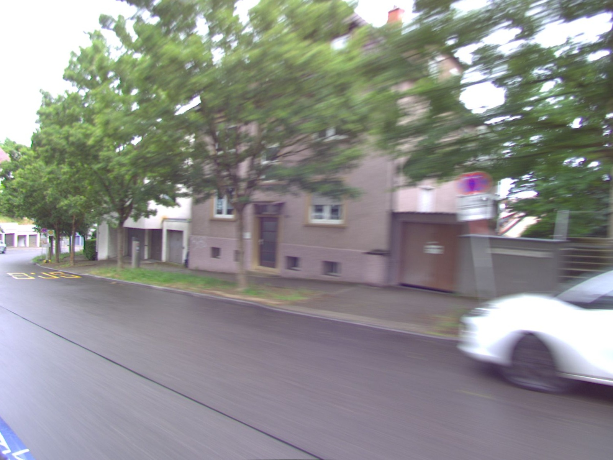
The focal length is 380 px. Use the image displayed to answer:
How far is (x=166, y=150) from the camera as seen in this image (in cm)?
1235

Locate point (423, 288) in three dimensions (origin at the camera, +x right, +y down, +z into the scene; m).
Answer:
(3.77, 1.84, 12.54)

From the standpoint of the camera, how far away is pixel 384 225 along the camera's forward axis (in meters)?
12.7

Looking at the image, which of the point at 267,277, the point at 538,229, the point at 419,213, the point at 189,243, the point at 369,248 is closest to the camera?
the point at 419,213

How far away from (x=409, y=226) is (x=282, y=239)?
5.33m

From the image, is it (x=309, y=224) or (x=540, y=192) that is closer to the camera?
(x=309, y=224)

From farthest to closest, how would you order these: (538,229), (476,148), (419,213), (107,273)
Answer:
(538,229)
(107,273)
(419,213)
(476,148)

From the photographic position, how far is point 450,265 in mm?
11740

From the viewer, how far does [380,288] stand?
1204 centimetres

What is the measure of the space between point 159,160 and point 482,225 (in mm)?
10090

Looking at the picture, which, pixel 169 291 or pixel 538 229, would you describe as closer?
pixel 169 291

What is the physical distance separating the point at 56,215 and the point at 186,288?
2026 centimetres

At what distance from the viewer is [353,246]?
13.5m

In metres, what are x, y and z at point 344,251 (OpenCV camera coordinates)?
(1.34, 0.74, 13.72)

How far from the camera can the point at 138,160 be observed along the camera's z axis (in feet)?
41.5

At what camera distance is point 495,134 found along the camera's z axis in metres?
8.22

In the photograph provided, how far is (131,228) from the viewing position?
1032 inches

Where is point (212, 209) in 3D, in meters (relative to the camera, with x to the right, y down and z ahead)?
(-4.66, -0.96, 18.68)

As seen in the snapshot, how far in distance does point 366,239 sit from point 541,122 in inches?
266

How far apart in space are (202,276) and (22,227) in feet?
228

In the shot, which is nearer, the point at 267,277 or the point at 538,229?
the point at 267,277

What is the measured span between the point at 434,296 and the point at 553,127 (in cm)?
486

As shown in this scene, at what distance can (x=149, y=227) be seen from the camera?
2487 centimetres
